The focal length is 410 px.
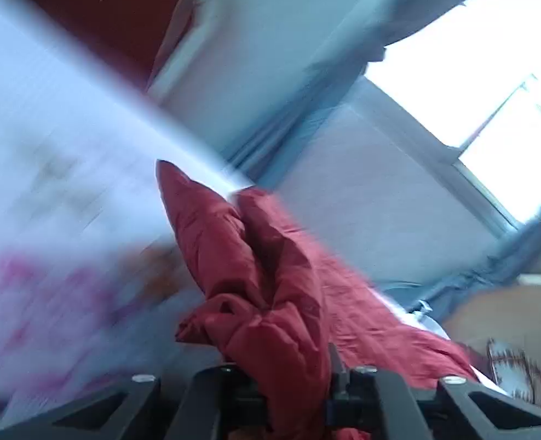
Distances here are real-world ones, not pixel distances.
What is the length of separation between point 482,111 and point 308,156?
649 mm

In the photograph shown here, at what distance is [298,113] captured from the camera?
1174 millimetres

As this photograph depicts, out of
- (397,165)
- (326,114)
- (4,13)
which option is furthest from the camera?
(397,165)

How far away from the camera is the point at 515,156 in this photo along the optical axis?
1.302 meters

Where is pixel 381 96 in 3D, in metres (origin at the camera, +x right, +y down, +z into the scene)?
(0.360, -0.411, 1.262)

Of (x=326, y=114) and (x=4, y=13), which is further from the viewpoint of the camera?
(x=326, y=114)

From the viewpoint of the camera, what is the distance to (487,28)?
3.799ft

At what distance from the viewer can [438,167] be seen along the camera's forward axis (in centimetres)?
132.4

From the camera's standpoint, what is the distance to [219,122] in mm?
1300

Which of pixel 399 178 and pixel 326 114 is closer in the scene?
pixel 326 114

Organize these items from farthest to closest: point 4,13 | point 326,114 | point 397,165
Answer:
point 397,165
point 326,114
point 4,13

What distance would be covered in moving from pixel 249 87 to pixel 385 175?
54.4 centimetres

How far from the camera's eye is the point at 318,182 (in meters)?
1.375

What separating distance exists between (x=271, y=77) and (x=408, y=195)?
61.5 centimetres

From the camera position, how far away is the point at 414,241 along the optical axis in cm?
141.2

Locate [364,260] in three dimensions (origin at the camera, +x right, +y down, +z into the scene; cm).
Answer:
(34.4, 14.5, 145.2)

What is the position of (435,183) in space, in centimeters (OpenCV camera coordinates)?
(57.2, -13.4, 133.8)

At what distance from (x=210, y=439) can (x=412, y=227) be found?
1425 millimetres

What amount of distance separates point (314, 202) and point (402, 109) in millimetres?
440

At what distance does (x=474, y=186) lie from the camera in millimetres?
1329

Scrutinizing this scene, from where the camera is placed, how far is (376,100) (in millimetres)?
1268

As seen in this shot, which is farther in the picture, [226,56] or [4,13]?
[226,56]

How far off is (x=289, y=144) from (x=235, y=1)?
501 mm
